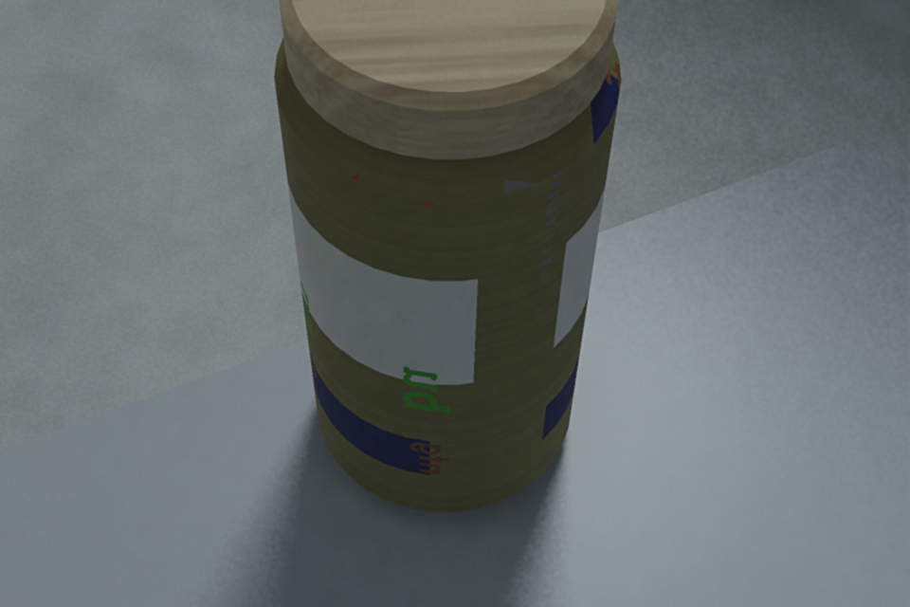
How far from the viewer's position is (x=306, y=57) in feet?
0.712

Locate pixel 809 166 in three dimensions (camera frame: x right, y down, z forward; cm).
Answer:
(9.8, -3.8, 38.2)

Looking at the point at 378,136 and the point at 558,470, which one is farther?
the point at 558,470

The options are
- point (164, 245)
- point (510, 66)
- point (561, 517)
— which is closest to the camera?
point (510, 66)

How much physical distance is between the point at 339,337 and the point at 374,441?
0.033 meters

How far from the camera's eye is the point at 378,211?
0.230 meters

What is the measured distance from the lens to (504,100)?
0.693 feet

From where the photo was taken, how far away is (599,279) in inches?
14.08

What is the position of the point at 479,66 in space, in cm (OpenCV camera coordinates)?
(0.4, -3.7, 21.3)

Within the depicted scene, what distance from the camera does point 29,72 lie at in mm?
400

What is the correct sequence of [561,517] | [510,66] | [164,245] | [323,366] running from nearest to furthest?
[510,66] < [323,366] < [561,517] < [164,245]

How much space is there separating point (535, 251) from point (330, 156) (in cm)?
4.0

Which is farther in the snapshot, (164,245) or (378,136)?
(164,245)

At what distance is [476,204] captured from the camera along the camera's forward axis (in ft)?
0.739

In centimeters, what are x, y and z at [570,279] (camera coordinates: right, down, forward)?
(2.2, -0.5, 25.9)

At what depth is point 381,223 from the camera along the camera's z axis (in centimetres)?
23.2

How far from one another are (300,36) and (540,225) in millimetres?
52

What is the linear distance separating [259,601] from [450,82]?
0.466ft

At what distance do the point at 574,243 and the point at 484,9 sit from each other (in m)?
0.049

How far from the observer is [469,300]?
24.6 cm

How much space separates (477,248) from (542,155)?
0.020 m

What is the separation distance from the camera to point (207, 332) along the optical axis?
0.347 m

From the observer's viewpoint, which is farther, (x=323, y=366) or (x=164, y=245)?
(x=164, y=245)
